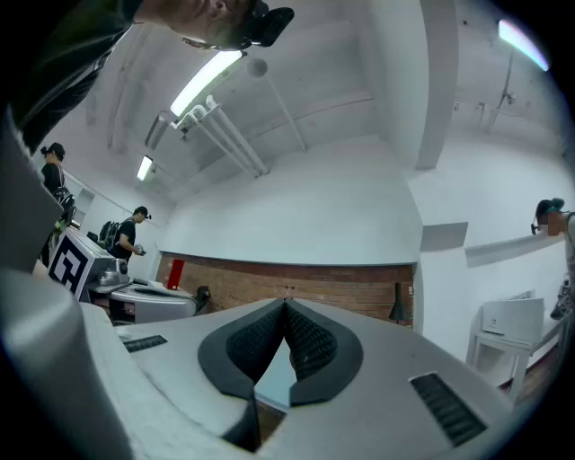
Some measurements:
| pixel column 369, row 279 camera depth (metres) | 1.00 |
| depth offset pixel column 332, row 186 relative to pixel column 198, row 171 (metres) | -1.14 |
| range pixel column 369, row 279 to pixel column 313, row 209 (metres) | 0.84 |
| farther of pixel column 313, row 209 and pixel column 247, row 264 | pixel column 247, row 264 |
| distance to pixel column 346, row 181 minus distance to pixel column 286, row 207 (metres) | -0.23 |
